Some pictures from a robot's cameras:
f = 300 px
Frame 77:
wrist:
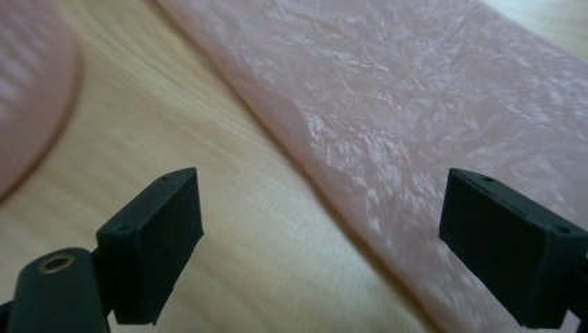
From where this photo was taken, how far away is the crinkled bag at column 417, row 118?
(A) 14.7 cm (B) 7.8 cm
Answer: A
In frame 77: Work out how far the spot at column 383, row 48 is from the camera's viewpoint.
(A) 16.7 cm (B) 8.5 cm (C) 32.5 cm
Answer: A
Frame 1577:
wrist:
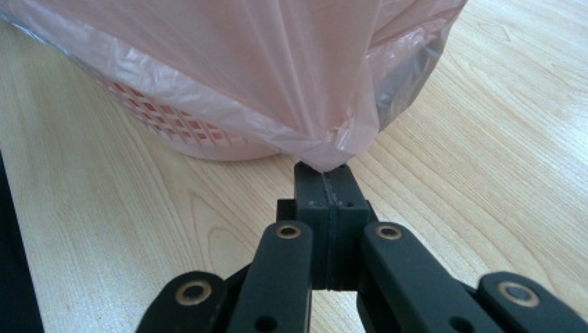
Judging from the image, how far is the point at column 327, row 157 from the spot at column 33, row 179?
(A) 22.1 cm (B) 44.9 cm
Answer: A
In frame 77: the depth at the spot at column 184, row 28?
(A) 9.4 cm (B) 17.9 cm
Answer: B
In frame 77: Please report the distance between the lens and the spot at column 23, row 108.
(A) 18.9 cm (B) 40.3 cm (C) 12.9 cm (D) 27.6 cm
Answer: C
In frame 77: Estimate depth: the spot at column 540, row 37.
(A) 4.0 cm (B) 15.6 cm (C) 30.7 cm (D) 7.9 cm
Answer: B
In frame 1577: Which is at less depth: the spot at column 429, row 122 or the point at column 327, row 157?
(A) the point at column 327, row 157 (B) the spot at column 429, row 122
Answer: A
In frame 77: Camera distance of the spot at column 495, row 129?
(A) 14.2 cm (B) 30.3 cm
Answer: A
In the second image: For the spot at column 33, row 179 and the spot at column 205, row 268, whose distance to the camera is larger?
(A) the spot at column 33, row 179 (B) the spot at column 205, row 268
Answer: A
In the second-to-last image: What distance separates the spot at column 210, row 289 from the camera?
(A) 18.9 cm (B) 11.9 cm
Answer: B
